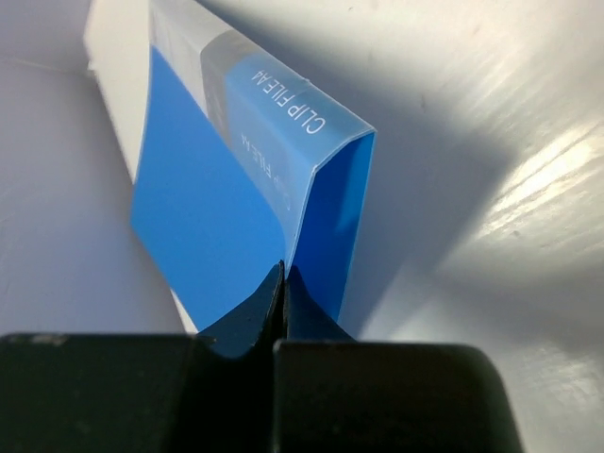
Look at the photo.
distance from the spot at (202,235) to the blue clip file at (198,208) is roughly 0.022 m
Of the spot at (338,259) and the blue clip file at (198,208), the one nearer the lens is the spot at (338,259).
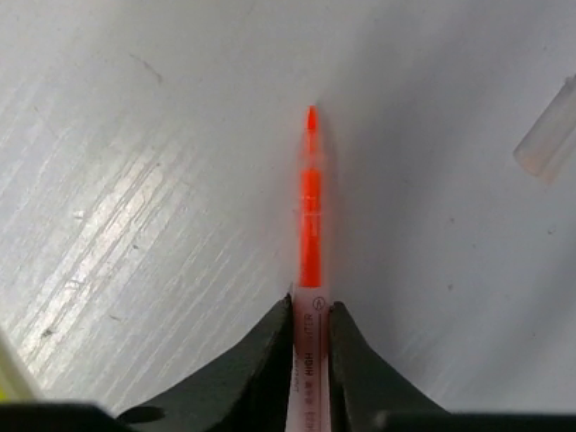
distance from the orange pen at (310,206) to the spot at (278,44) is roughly 0.041 m
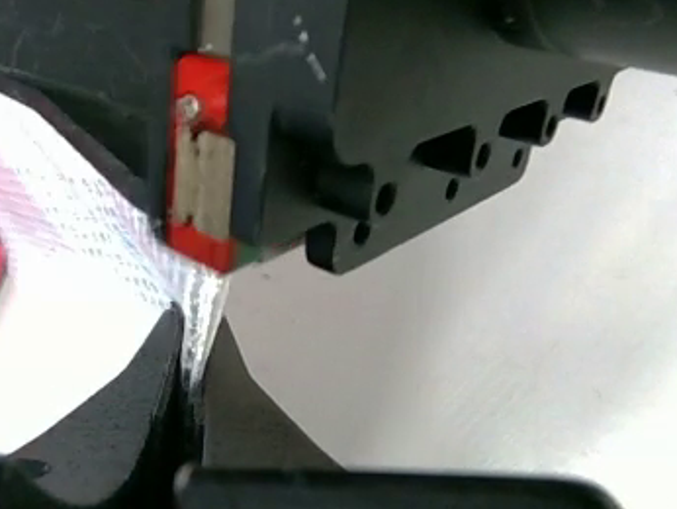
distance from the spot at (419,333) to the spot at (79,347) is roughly 0.162 m
